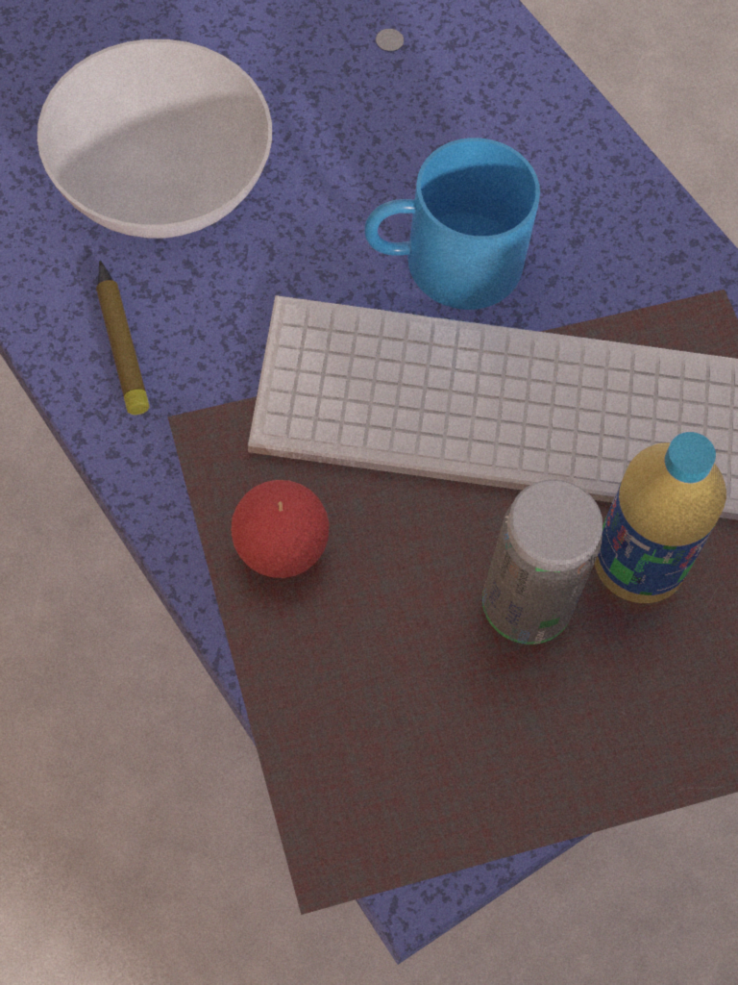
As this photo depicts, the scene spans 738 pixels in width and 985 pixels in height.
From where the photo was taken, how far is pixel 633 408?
1.240 metres

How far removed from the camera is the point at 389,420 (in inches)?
48.25

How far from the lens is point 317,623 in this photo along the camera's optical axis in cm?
117.3

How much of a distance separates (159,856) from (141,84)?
2.603 ft

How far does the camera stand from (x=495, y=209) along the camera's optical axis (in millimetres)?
1309

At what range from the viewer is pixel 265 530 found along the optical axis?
1.136m

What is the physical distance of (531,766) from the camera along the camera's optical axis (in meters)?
1.135

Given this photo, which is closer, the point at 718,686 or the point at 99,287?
the point at 718,686

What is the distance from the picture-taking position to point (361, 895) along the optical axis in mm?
1092

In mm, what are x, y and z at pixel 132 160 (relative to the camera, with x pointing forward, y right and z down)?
(1331, -188, -264)

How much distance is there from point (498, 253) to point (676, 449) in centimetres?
24.8

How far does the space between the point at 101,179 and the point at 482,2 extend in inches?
14.44

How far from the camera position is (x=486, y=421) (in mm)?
1229

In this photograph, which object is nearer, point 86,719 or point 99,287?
point 99,287

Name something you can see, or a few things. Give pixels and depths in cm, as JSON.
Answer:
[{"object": "jar", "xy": [542, 561], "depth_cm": 104.7}, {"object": "keyboard", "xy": [481, 399], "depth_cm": 123.7}]

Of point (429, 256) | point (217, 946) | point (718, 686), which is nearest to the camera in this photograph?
point (718, 686)

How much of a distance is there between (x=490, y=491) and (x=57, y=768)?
72.5cm

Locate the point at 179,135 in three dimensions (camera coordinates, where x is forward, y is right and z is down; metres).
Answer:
(1.342, -0.152, -0.286)
